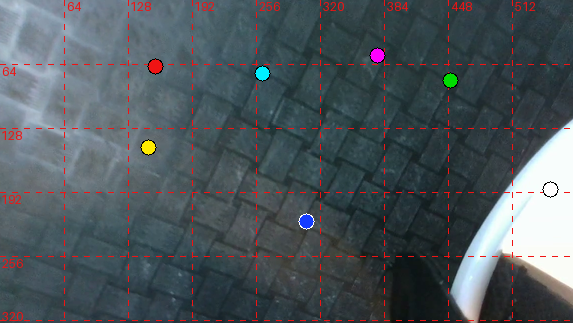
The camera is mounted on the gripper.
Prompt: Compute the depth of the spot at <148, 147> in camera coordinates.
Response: about 11.0 cm

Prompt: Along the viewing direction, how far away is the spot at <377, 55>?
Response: about 11.7 cm

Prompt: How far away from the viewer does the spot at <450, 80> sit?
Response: about 12.3 cm

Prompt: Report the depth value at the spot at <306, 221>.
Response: about 12.4 cm

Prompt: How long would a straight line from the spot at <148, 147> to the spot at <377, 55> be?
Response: about 6.2 cm

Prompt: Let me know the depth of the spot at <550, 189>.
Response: about 10.6 cm

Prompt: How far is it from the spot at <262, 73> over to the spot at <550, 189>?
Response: about 7.3 cm

